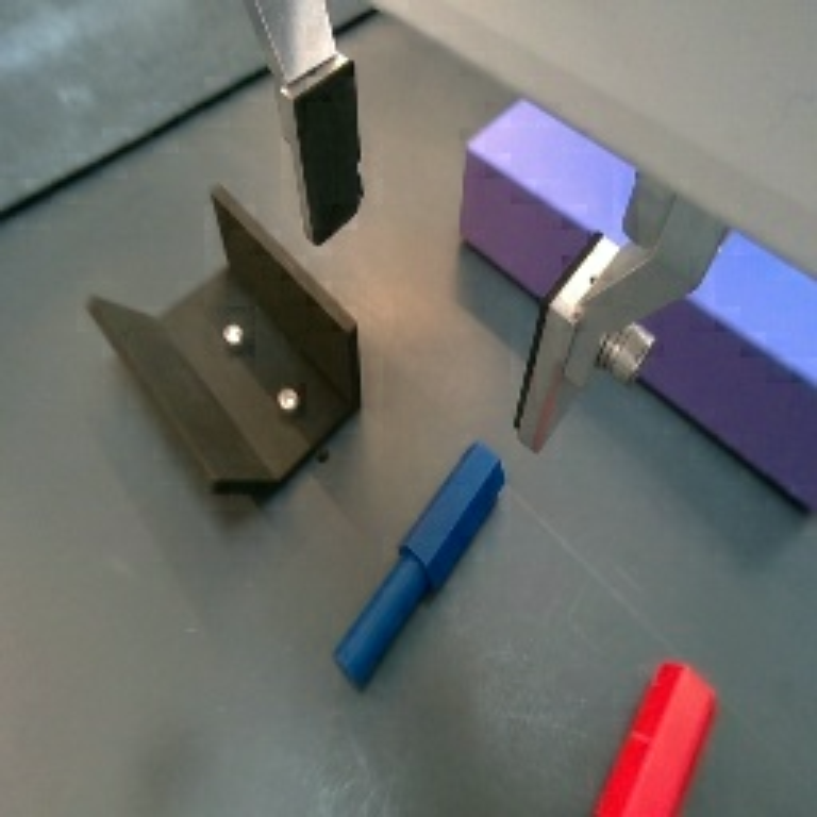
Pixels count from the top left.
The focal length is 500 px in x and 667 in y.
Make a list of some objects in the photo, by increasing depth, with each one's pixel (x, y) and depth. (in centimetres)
- red plastic peg: [655, 764], 17.7 cm
- blue plastic peg: [438, 537], 21.7 cm
- purple rectangular block: [738, 355], 23.3 cm
- black metal bracket: [256, 365], 27.8 cm

